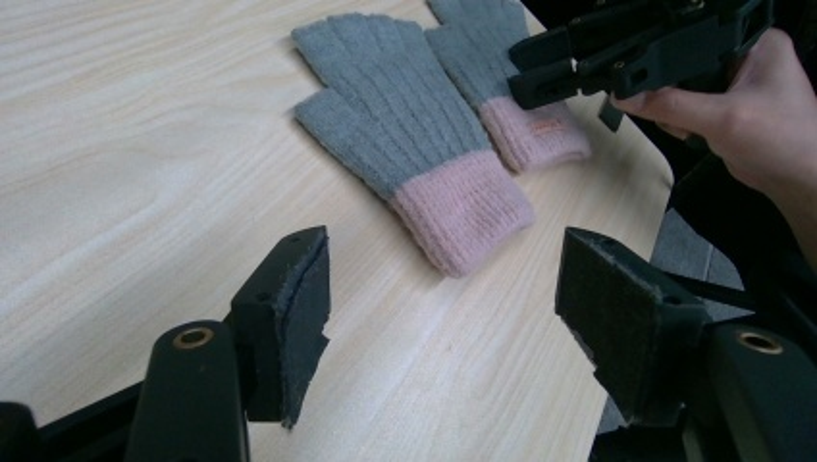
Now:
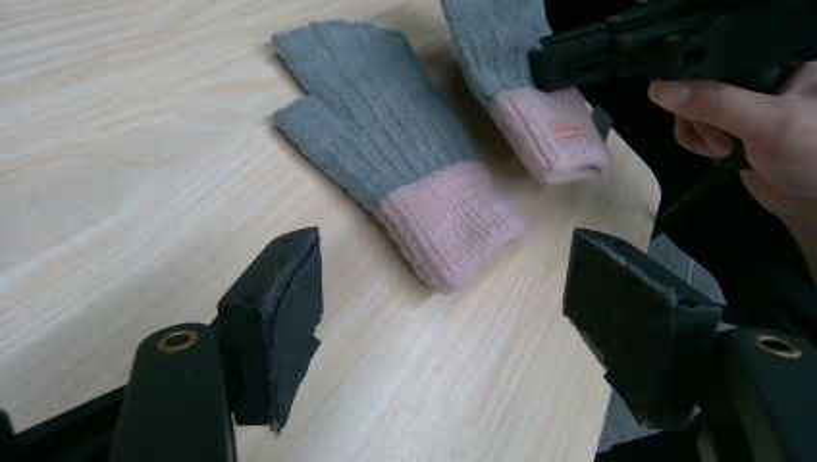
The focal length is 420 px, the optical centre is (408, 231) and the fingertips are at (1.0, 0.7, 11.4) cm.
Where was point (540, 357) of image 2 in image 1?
[546, 338]
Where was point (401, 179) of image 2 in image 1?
[415, 169]
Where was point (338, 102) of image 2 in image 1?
[354, 95]
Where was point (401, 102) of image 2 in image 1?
[415, 94]
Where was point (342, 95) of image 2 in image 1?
[358, 87]
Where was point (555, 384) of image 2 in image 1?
[560, 364]
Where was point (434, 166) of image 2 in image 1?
[446, 156]
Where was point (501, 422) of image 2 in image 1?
[507, 398]
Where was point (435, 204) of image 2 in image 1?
[447, 193]
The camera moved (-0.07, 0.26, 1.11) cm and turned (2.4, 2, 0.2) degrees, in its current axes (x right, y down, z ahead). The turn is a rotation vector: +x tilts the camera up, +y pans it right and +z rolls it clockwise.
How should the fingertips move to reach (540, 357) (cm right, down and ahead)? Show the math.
Match in image 1: (546, 338)
Lens distortion: small
Corrected for the turn = (546, 338) rotated by (-2.4, -2, -0.2) degrees = (532, 355)
Shift in x = 532 - 540 = -8 px, too small to triangulate
Depth ≈ 21.7 cm
Right of the camera = (x - centre x) × depth / focal length = (540 - 408) × 21.7 / 420 = 6.8 cm
Down from the camera = (y - centre y) × depth / focal length = (357 - 231) × 21.7 / 420 = 6.5 cm
Offset = (right, down, depth) - fingertips = (6.8, 6.5, 21.7) - (1.0, 0.7, 11.4) = (5.8, 5.8, 10.3) cm
Would the fingertips close on that exact spot? no
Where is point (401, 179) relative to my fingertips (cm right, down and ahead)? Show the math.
Match in image 1: (415, 169)
Lens distortion: small
Corrected for the turn = (415, 169) rotated by (-2.4, -2, -0.2) degrees = (400, 187)
Shift in y = 187 - 179 = 8 px, too small to triangulate
Depth ≈ 20.1 cm
Right of the camera = (x - centre x) × depth / focal length = (401 - 408) × 20.1 / 420 = -0.3 cm
Down from the camera = (y - centre y) × depth / focal length = (179 - 231) × 20.1 / 420 = -2.5 cm
Offset = (right, down, depth) - fingertips = (-0.3, -2.5, 20.1) - (1.0, 0.7, 11.4) = (-1.3, -3.2, 8.7) cm
Would the fingertips close on that exact spot? no
